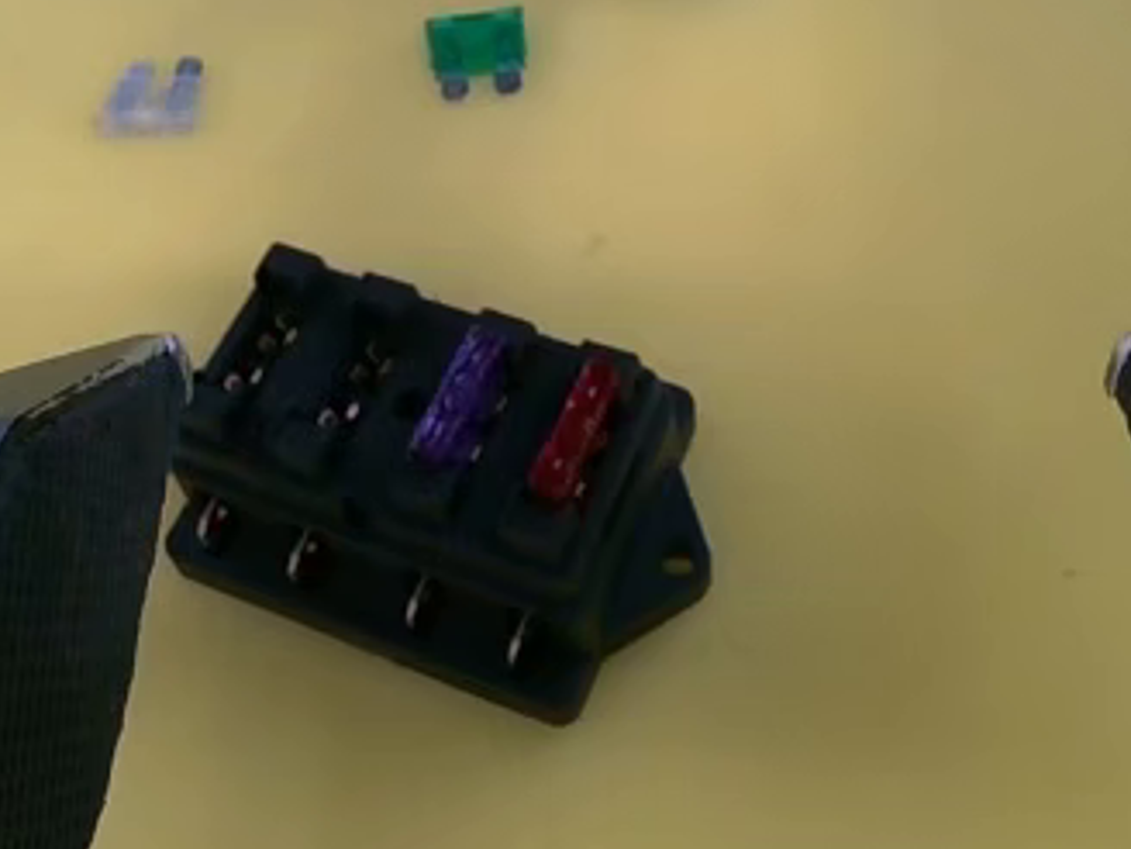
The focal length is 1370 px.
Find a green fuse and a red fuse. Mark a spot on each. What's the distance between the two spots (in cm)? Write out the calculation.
Green fuse: at (474, 43), depth ≈ 24.8 cm
Red fuse: at (581, 429), depth ≈ 17.5 cm
Difference across the image ≈ 6.2 cm
Depth difference = 24.8 - 17.5 = 7.3 cm
Total distance = sqrt(difference across the image^2 + depth difference^2) = sqrt(6.2^2 + 7.3^2) = 9.6 cm
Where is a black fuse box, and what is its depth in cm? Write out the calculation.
Position in the image: (443, 484)
Edges: (384, 654), (514, 319)
Size in pixels = sqrt((514 - 384)^2 + (654 - 319)^2) = 359 px
Actual size ≈ 4.8 cm
Depth = focal length * actual size / size in pixels = 1370 * 4.8 / 359 = 18.3 cm
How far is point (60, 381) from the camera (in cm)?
8.8
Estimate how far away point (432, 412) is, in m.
0.180
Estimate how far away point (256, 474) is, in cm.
18.3
